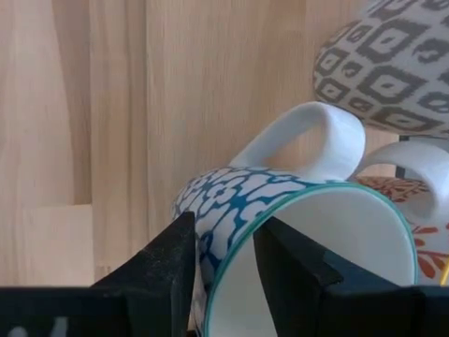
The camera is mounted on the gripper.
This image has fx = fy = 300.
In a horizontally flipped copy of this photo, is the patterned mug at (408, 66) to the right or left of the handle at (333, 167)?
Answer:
Left
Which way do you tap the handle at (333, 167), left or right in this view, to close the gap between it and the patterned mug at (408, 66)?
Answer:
Right
